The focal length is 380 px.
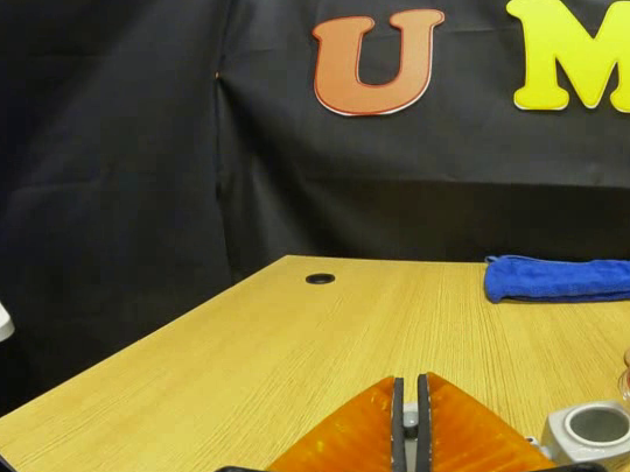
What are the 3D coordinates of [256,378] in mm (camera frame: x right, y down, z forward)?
(-66, 158, 346)

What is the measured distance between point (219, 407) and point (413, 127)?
0.63m

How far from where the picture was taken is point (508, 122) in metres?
0.59

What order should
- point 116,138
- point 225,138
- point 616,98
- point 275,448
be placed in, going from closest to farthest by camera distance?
point 275,448, point 616,98, point 116,138, point 225,138

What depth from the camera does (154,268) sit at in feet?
2.51

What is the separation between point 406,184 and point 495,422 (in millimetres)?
639

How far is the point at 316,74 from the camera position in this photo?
768 mm

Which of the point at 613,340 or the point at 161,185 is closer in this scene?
the point at 613,340

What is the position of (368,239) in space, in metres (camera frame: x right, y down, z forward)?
(0.109, 0.008, 0.769)

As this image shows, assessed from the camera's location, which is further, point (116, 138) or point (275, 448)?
point (116, 138)

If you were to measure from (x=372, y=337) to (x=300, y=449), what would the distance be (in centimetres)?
34.0

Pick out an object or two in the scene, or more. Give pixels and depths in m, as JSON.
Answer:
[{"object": "open teapot", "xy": [601, 430], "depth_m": 0.142}]

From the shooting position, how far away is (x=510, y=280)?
1.674 feet

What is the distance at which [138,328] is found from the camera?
28.86 inches

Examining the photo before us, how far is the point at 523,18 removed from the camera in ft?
1.75

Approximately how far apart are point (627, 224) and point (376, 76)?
0.62 meters

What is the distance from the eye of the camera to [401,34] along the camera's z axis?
2.220ft

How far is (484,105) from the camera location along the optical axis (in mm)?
611
